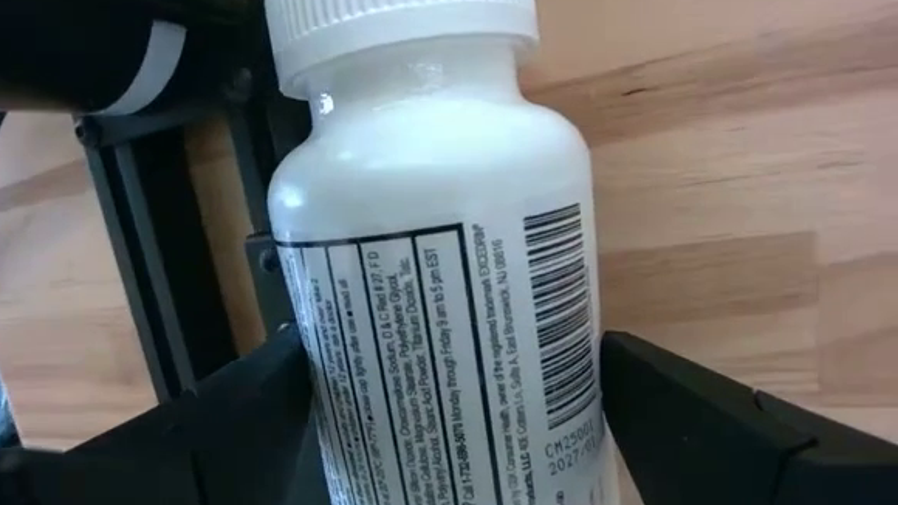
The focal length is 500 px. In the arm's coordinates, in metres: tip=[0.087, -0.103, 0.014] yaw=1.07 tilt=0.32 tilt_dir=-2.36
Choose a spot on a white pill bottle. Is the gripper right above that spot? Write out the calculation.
White pill bottle: at (431, 271)
Spot straight below the gripper: (457, 348)
Error right in the picture ≈ 0.002 m
Error up in the picture ≈ 0.025 m
Picture right, in the arm's axes = (cos(yaw), sin(yaw)) = (cos(1.07), sin(1.07)) = (0.480, 0.877)
Picture up, in the arm's axes = (-sin(yaw), cos(yaw)) = (-0.877, 0.480)
Move = error right · picture right + error up · picture up = 0.002 · (0.480, 0.877) + 0.025 · (-0.877, 0.480) = (-0.021, 0.014) m
Goal = tip + move = (0.087, -0.103) + (-0.021, 0.014) = (0.066, -0.089) m
Distance to move = √((-0.021)² + 0.014²) = 0.025 m
Lined up (within 0.02 m)? 0.025 ≥ 0.02, so no
